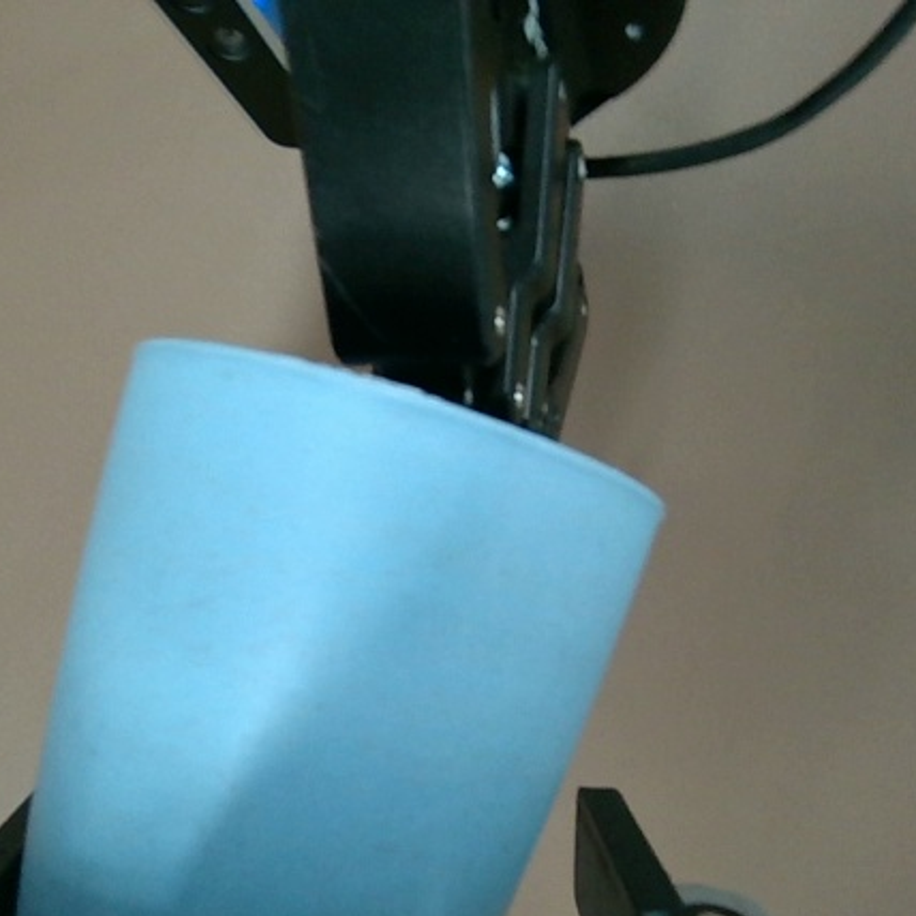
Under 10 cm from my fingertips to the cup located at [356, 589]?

yes

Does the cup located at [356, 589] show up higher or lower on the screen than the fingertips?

higher

